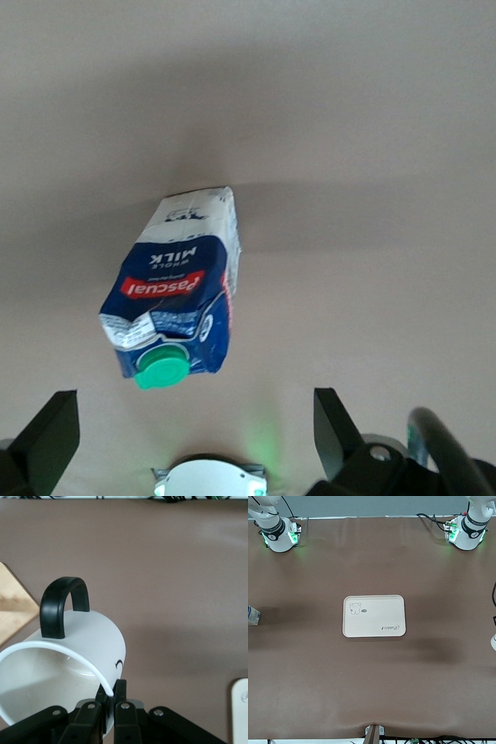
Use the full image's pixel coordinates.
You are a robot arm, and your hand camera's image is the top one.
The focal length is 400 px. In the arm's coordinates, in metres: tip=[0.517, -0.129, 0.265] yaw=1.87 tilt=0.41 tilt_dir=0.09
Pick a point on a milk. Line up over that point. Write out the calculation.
Milk: pixel (178, 295)
Going straight down, the gripper lands at: (232, 176)
Gap right in the image ≈ -0.023 m
Gap up in the image ≈ -0.015 m
Image right, in the arm's axes = (cos(yaw), sin(yaw)) = (cos(1.87), sin(1.87)) = (-0.295, 0.956)
Image up, in the arm's axes = (-sin(yaw), cos(yaw)) = (-0.956, -0.295)
Move = gap right × image right + gap up × image up = -0.023 × (-0.295, 0.956) + (-0.015) × (-0.956, -0.295) = (0.021, -0.018) m
Goal = tip + move = (0.517, -0.129) + (0.021, -0.018) = (0.538, -0.147) m
Length of the move = √(0.021² + (-0.018)²) = 0.028 m
Lined up before moving (within 0.02 m)? 0.028 ≥ 0.02, so no
